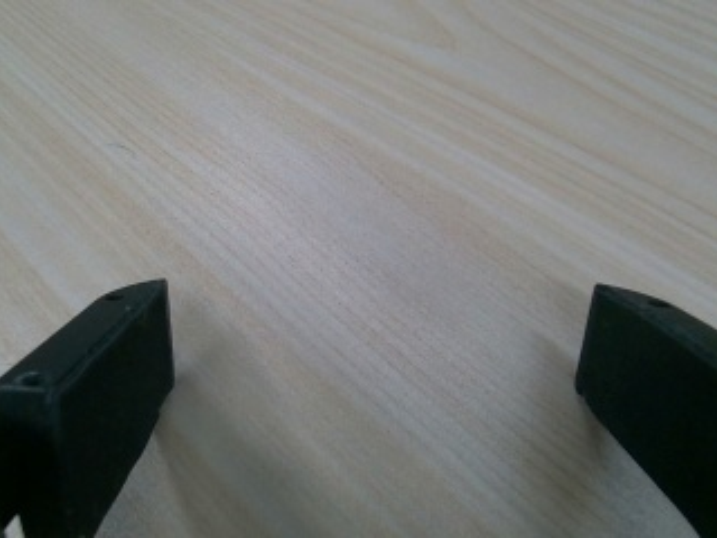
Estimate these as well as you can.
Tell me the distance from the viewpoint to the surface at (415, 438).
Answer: Approximately 97 mm.
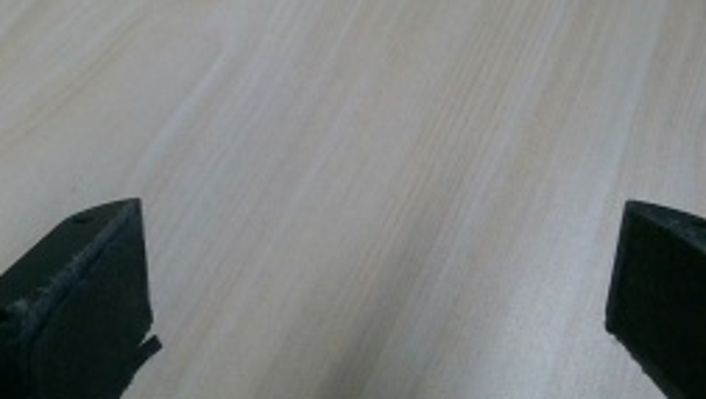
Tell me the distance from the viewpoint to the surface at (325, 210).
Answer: Approximately 168 mm.
